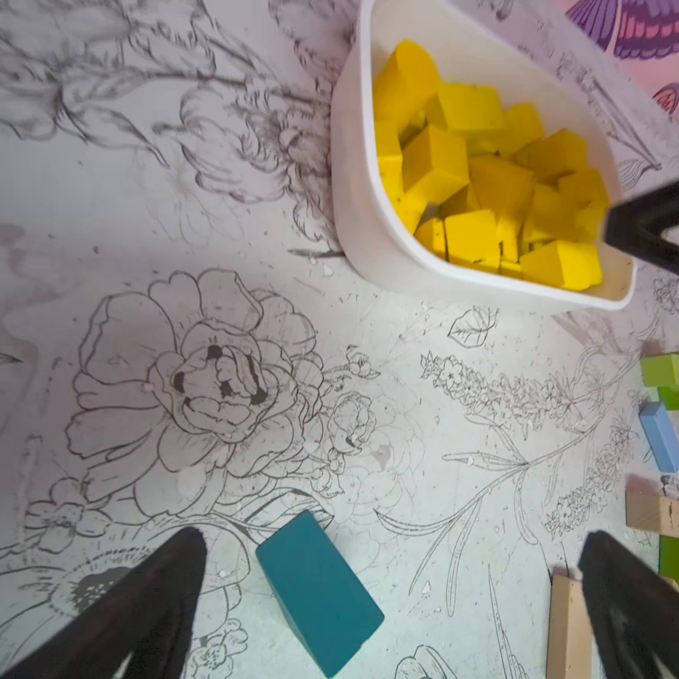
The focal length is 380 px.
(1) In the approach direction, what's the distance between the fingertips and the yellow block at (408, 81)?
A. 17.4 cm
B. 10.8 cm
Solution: A
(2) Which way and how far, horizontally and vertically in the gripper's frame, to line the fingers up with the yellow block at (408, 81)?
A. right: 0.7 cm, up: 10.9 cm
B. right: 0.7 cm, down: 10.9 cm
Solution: A
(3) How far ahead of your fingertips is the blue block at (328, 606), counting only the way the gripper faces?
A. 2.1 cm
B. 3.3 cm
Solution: B
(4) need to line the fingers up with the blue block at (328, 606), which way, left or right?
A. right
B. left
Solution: B
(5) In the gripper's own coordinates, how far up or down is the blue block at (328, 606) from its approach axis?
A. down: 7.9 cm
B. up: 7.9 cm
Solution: A
